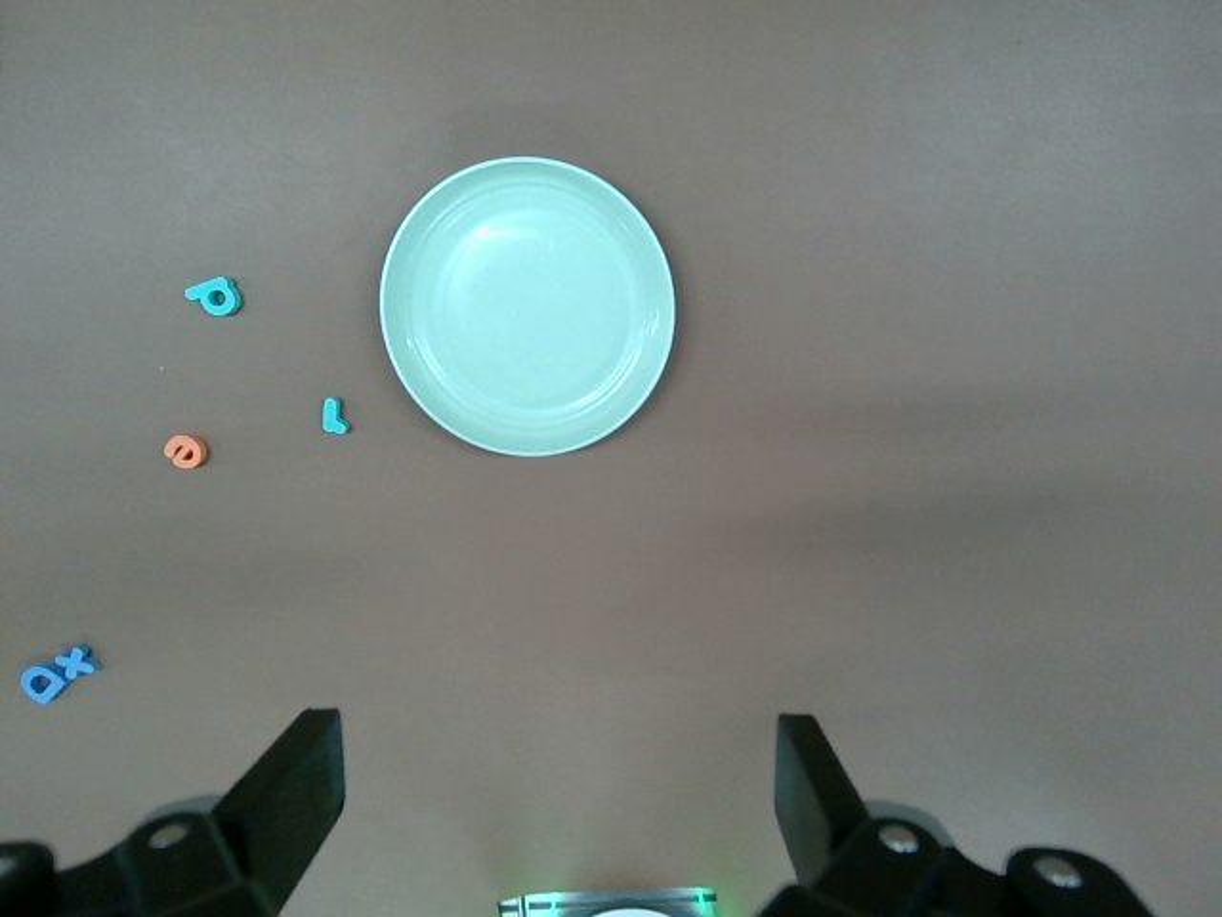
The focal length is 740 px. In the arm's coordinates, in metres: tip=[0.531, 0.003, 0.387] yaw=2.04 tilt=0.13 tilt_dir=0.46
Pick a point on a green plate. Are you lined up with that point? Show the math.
Green plate: pixel (527, 308)
Where the gripper would land: (595, 416)
Offset right in the picture ≈ -0.045 m
Offset up in the picture ≈ 0.077 m
Picture right, in the arm's axes = (cos(yaw), sin(yaw)) = (cos(2.04), sin(2.04)) = (-0.452, 0.892)
Picture up, in the arm's axes = (-sin(yaw), cos(yaw)) = (-0.892, -0.452)
Move = offset right × picture right + offset up × picture up = -0.045 × (-0.452, 0.892) + 0.077 × (-0.892, -0.452) = (-0.048, -0.075) m
New position = tip + move = (0.531, 0.003) + (-0.048, -0.075) = (0.483, -0.072) m
Distance to move = √((-0.048)² + (-0.075)²) = 0.089 m
Lined up (within 0.02 m)? 0.089 ≥ 0.02, so no
